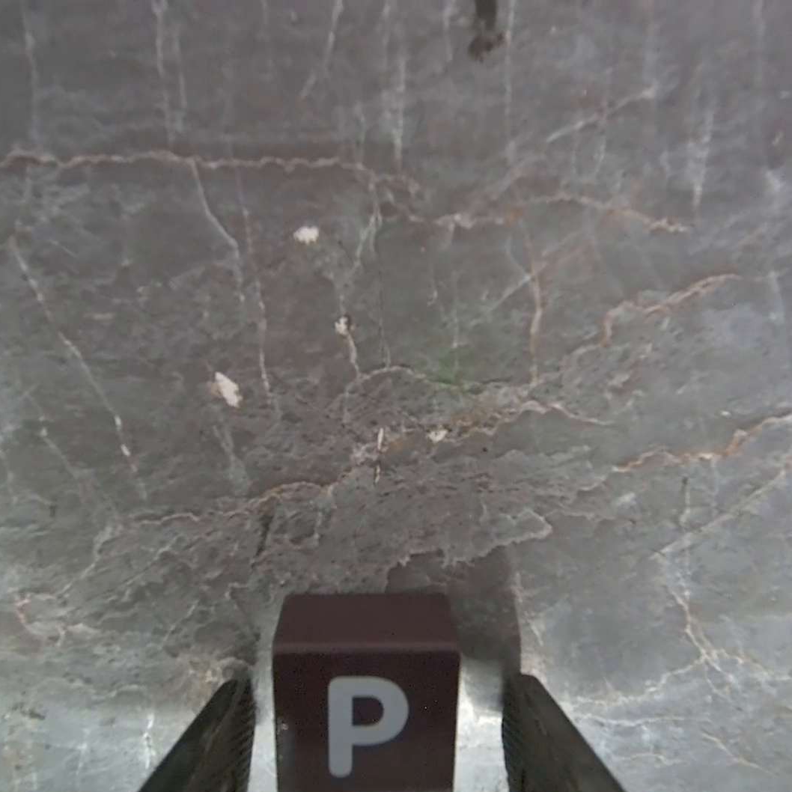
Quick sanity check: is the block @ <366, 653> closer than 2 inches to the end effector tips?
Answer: Yes
